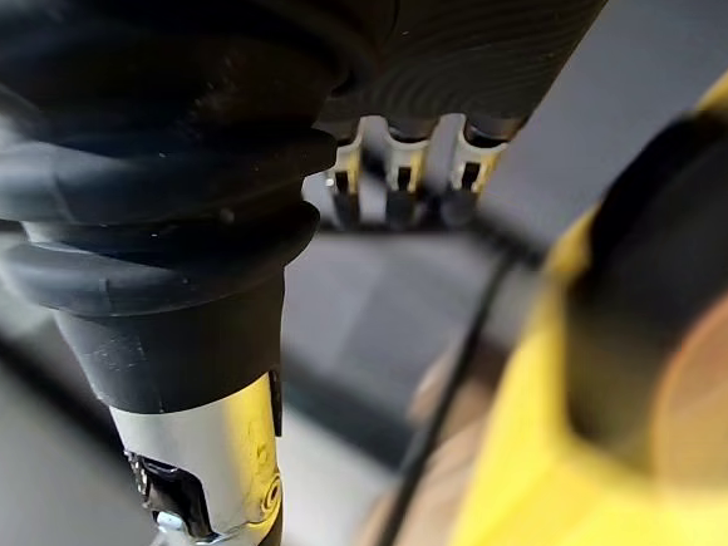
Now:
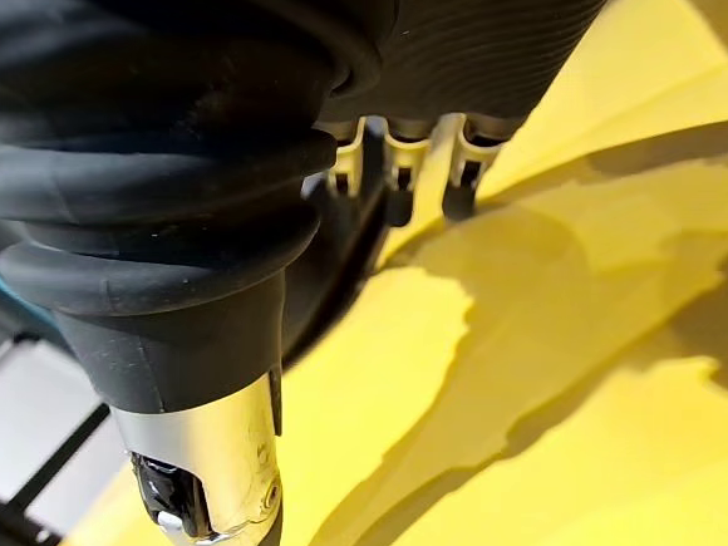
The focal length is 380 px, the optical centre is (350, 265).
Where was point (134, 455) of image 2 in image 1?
on the gripper
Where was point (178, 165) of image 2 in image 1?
on the gripper
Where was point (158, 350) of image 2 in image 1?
on the gripper
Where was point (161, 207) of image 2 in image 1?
on the gripper
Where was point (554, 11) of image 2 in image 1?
on the gripper
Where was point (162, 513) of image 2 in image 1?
on the gripper
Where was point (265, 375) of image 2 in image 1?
on the gripper
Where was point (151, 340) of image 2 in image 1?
on the gripper
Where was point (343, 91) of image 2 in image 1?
on the gripper
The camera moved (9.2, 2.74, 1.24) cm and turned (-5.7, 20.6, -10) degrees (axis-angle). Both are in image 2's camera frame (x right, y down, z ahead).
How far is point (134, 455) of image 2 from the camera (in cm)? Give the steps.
Same point in image 1: it moves with the camera, so can't triangulate
Estimated depth ~ 7.8 cm
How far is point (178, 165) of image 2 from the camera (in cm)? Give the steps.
Same point in image 1: it moves with the camera, so can't triangulate
Estimated depth ~ 5.1 cm
